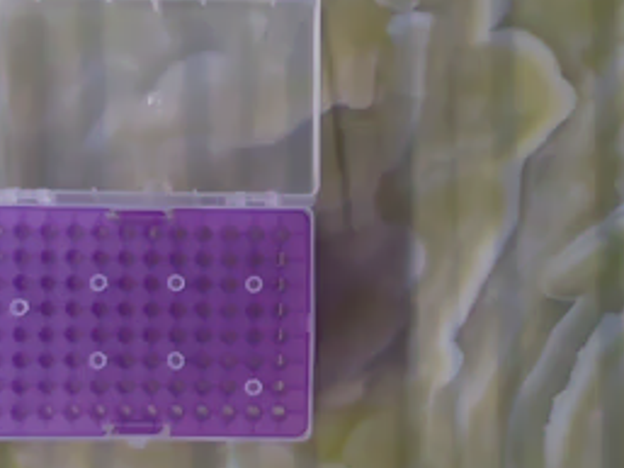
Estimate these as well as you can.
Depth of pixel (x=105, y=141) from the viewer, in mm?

roughly 419 millimeters

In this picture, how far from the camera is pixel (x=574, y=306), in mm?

roughly 421 millimeters

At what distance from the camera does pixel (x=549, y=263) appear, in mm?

roughly 421 millimeters

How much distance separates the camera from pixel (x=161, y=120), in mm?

roughly 419 millimeters

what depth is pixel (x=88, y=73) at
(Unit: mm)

roughly 419 millimeters

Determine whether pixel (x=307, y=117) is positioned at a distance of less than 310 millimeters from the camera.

no

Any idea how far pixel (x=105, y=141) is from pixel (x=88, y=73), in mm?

roughly 27 millimeters

